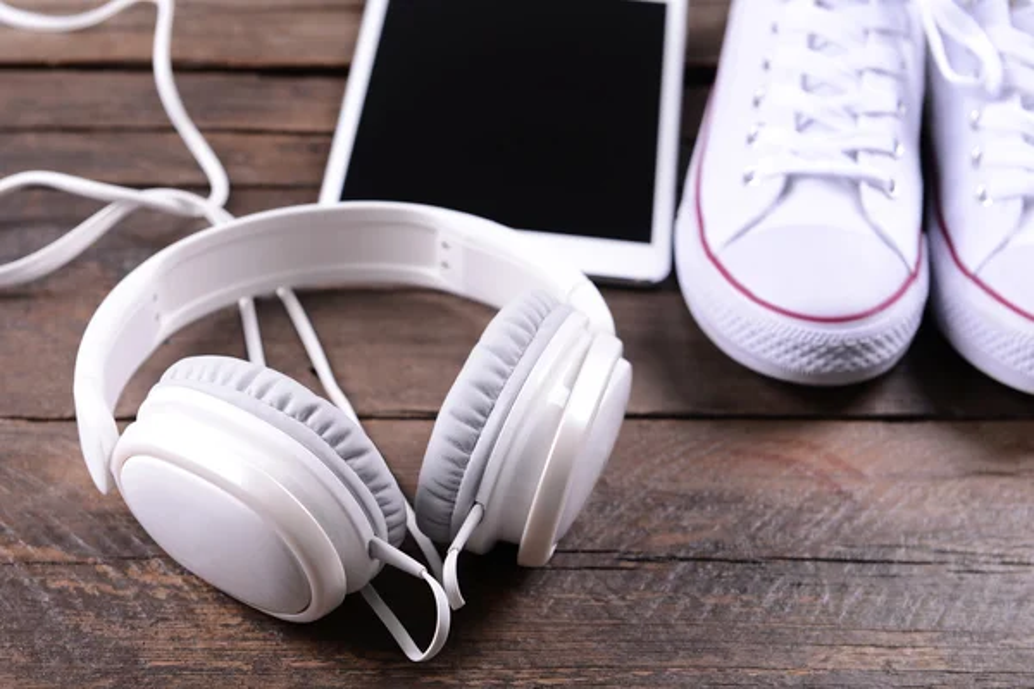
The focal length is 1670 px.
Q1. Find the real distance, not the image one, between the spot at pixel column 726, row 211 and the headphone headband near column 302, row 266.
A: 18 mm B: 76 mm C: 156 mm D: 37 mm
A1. C

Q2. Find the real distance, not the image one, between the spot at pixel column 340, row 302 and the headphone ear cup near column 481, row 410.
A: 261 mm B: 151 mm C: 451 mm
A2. B

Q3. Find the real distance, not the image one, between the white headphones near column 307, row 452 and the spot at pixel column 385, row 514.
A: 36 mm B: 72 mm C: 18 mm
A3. A

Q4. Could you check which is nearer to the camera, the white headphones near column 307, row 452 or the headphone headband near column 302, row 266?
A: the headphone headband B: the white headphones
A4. B

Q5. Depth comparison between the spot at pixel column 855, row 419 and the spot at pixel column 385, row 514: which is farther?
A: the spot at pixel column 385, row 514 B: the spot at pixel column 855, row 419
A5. B

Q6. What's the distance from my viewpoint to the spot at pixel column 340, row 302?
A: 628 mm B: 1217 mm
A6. A

